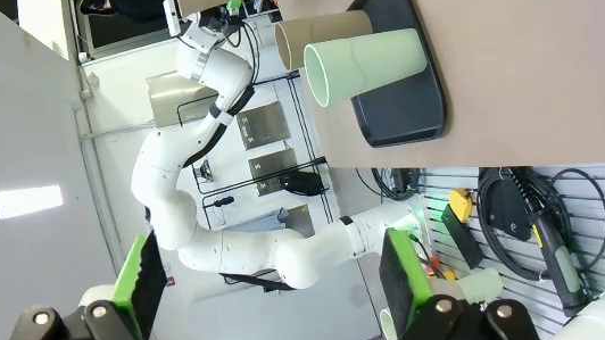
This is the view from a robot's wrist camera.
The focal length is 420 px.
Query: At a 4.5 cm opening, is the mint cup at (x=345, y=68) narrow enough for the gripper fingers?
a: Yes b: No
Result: b
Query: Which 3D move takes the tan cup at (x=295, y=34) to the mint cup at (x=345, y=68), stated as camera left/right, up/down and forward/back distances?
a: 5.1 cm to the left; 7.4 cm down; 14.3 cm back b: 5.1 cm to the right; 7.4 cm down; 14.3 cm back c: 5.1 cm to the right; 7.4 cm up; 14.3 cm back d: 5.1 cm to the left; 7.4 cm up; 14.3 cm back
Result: b
